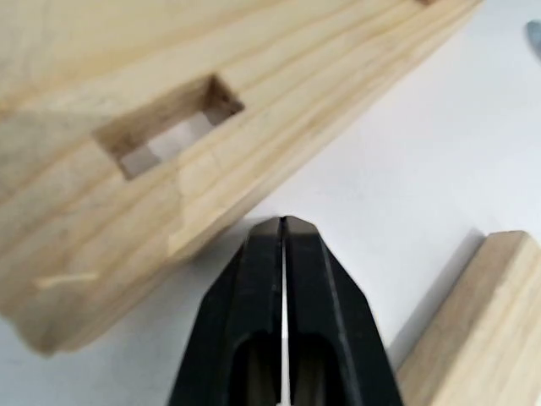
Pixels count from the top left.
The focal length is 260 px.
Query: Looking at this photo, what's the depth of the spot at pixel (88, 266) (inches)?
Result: approximately 2.4 inches
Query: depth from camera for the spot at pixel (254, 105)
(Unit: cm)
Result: approximately 8.2 centimeters
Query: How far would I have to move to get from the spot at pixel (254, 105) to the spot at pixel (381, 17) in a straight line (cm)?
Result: approximately 7.6 centimeters
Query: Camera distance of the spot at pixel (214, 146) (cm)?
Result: approximately 7.6 centimeters
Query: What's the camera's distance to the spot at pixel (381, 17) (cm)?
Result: approximately 10.8 centimeters
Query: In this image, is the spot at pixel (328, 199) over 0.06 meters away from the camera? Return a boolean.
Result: true
